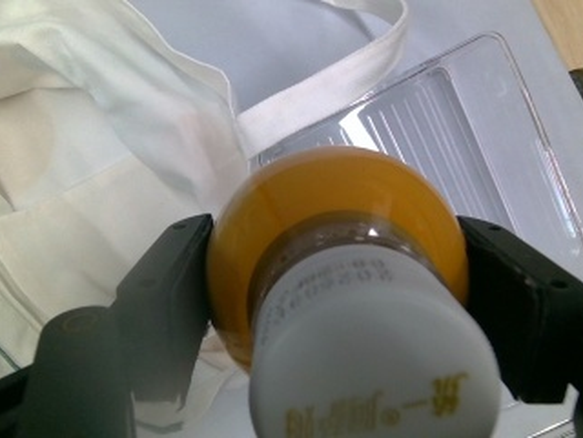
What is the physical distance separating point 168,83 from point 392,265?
235 millimetres

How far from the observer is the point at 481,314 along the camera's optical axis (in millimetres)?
87

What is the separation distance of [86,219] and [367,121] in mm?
232

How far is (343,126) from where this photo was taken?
304mm

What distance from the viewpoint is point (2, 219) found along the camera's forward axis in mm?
285

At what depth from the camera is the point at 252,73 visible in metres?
0.302

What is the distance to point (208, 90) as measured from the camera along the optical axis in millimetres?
260

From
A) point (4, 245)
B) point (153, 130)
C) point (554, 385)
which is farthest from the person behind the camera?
point (4, 245)

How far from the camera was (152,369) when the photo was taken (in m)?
0.072

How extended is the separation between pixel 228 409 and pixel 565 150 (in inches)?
13.79

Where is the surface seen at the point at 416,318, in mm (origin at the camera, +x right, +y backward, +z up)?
(17, -53, -13)

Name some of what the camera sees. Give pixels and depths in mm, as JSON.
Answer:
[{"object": "white cap", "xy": [372, 360], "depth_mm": 53}]

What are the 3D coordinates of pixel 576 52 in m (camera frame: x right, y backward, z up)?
(0.236, -0.322, 0.138)

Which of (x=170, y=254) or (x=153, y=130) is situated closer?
(x=170, y=254)

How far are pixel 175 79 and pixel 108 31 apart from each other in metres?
0.056

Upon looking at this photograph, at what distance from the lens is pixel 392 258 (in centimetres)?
6.4

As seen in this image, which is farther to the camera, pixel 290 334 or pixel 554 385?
pixel 554 385

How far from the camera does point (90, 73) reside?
0.241 m
